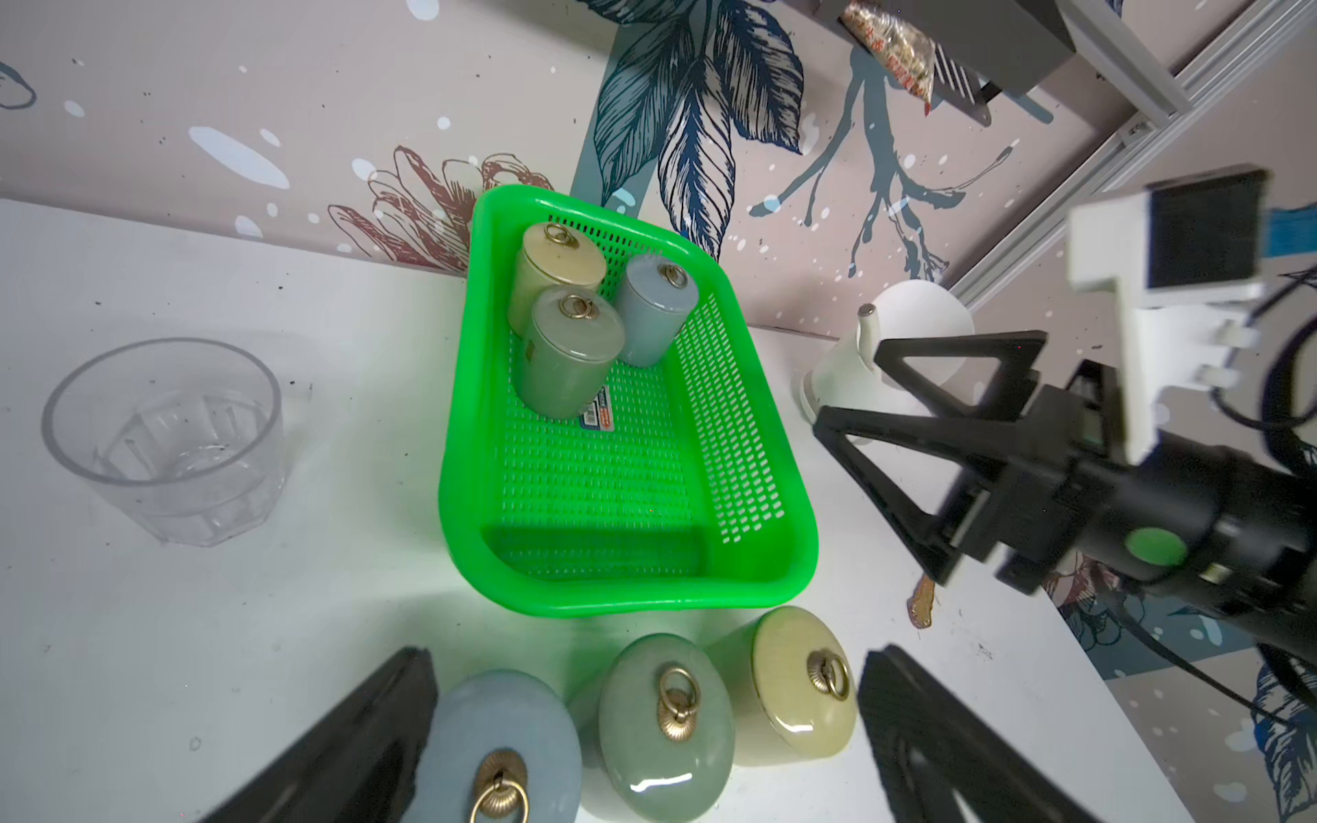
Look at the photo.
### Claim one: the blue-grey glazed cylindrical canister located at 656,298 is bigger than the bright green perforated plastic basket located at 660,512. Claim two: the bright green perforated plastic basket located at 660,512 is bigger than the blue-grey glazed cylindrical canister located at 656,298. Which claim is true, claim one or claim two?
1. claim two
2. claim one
1

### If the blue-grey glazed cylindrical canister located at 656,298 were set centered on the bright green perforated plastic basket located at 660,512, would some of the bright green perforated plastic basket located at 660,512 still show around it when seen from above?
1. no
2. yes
2

